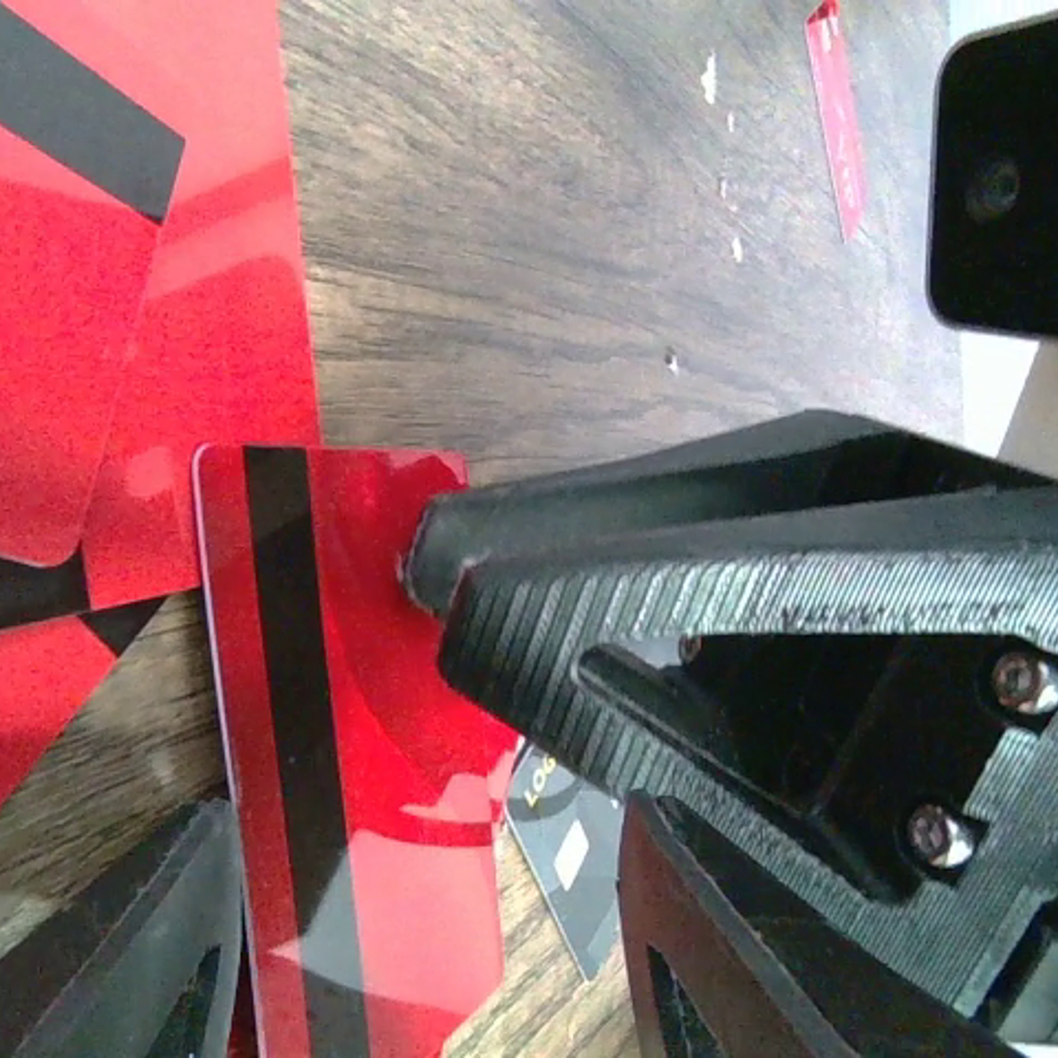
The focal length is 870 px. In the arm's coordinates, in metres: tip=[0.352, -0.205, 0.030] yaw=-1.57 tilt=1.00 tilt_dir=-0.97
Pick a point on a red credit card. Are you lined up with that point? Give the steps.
Red credit card: at (351, 750)
Going straight down, the gripper lands at: (303, 822)
Gap right in the image ≈ 0.009 m
Gap up in the image ≈ 0.007 m
Image right, in the arm's axes = (cos(yaw), sin(yaw)) = (cos(-1.57), sin(-1.57)) = (0.001, -1.000)
Image up, in the arm's axes = (-sin(yaw), cos(yaw)) = (1.000, 0.001)
Move = gap right · image right + gap up · image up = 0.009 · (0.001, -1.000) + 0.007 · (1.000, 0.001) = (0.007, -0.009) m
Target = tip + move = (0.352, -0.205) + (0.007, -0.009) = (0.359, -0.214) m
Length of the move = √(0.007² + (-0.009)²) = 0.011 m
Lined up (within 0.02 m)? 0.011 < 0.02, so yes
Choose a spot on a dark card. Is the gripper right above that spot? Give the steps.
Dark card: at (571, 847)
Going straight down, the gripper lands at: (303, 822)
Gap right in the image ≈ 0.071 m
Gap up in the image ≈ -0.020 m
Image right, in the arm's axes = (cos(yaw), sin(yaw)) = (cos(-1.57), sin(-1.57)) = (0.001, -1.000)
Image up, in the arm's axes = (-sin(yaw), cos(yaw)) = (1.000, 0.001)
Move = gap right · image right + gap up · image up = 0.071 · (0.001, -1.000) + (-0.020) · (1.000, 0.001) = (-0.020, -0.071) m
Target = tip + move = (0.352, -0.205) + (-0.020, -0.071) = (0.332, -0.276) m
Length of the move = √((-0.020)² + (-0.071)²) = 0.074 m
Lined up (within 0.02 m)? 0.074 ≥ 0.02, so no
